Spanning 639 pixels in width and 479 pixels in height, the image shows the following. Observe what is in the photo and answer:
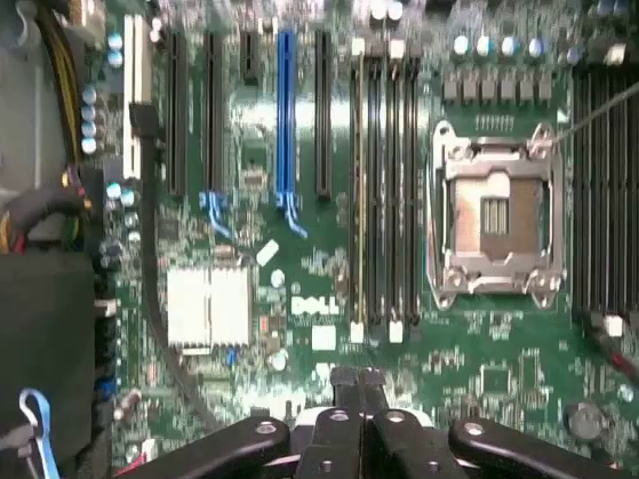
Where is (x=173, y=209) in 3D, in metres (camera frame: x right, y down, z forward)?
(-0.082, -0.017, 0.255)

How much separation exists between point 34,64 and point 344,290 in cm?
19.7

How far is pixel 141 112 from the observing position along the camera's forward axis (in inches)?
9.25

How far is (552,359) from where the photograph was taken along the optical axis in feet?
0.816

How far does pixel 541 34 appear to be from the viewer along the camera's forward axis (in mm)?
250

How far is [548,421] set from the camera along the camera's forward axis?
0.249 m

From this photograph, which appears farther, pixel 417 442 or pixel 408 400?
pixel 408 400

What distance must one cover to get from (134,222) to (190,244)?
0.110ft

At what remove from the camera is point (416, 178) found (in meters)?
0.249

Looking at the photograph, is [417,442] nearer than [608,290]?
Yes

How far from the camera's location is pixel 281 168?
245 millimetres

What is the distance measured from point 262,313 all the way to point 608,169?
0.210m

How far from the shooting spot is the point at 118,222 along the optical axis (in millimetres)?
256

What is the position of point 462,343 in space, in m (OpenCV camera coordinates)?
(0.080, 0.058, 0.250)

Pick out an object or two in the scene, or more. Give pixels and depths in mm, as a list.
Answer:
- open socket (496, 215): 247 mm
- silver heatsink (208, 303): 247 mm

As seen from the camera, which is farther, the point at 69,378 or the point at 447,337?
the point at 447,337

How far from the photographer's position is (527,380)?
0.249 meters

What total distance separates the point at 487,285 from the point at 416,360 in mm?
57
